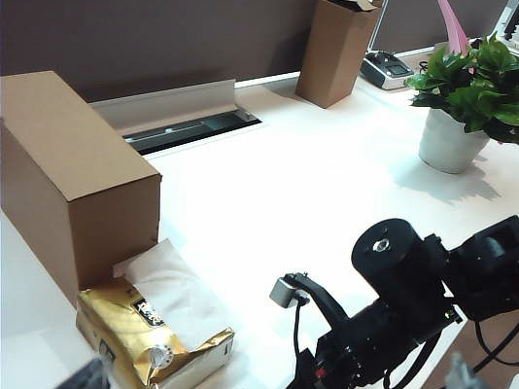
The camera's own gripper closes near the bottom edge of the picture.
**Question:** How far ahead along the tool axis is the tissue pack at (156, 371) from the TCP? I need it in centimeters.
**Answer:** 21.3

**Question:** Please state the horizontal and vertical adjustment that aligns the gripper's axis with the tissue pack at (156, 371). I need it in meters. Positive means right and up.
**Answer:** [-0.142, -0.258]

